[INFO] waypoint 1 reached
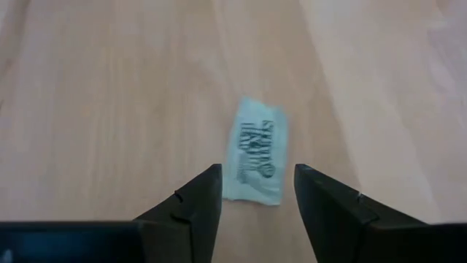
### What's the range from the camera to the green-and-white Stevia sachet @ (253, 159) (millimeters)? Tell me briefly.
129mm from the camera.

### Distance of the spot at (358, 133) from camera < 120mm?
No.

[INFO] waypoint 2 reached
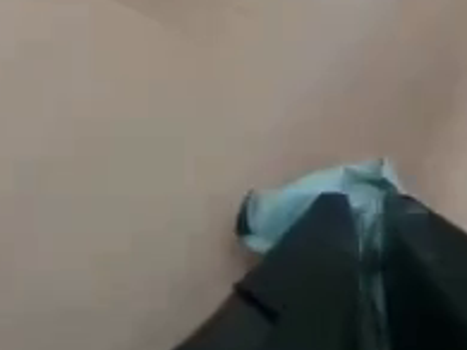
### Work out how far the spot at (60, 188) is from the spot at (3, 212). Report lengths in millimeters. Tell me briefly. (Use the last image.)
I'd say 8mm.

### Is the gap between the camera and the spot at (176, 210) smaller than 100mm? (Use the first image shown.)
Yes.

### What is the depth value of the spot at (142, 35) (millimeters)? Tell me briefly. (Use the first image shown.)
152mm.

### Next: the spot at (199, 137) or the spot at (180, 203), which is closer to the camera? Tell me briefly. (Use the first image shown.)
The spot at (180, 203) is closer.

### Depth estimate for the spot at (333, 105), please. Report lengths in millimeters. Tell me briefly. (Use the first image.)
Looks like 155mm.

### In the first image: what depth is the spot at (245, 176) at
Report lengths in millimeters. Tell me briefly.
Approximately 124mm.

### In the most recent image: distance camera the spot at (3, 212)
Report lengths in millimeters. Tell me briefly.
The spot at (3, 212) sits about 109mm away.

